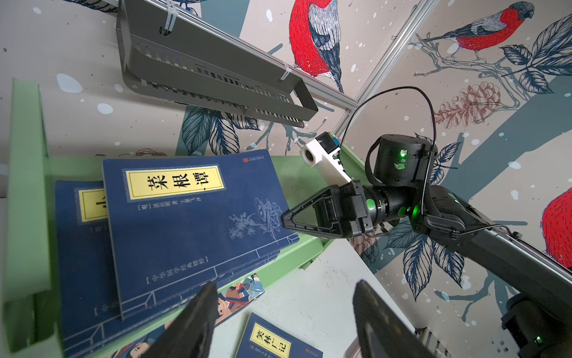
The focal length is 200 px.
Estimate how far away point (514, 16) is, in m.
0.547
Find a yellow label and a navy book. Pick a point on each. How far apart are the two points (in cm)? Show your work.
Yellow label: at (155, 183), depth ≈ 20.9 cm
Navy book: at (195, 210), depth ≈ 21.6 cm
Gap across the image ≈ 4.7 cm
Depth gap = 21.6 − 20.9 = 0.7 cm
Straight-line distance = √(gap across the image² + depth gap²) = √(4.7² + 0.7²) = 4.8 cm
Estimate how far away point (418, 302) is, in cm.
74.2
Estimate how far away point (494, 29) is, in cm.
57.4
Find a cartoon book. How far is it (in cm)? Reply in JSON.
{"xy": [245, 291], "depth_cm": 34.0}
